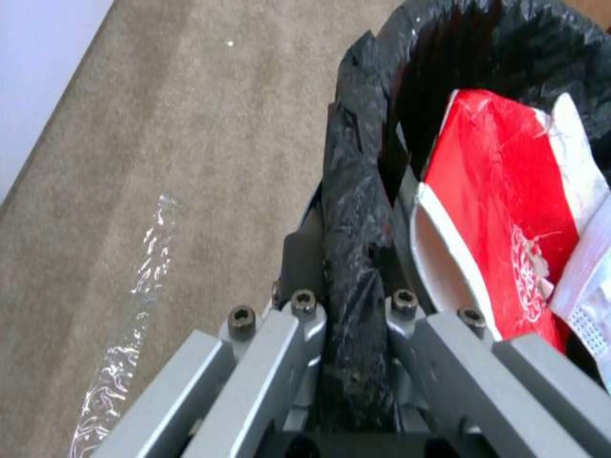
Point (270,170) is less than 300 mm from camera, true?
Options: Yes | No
No
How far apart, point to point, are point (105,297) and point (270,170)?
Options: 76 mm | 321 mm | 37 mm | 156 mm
321 mm
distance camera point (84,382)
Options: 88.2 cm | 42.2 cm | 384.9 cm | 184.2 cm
42.2 cm
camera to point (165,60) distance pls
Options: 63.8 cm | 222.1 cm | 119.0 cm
63.8 cm
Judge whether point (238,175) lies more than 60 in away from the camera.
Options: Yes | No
No
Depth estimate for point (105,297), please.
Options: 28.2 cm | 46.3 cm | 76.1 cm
46.3 cm
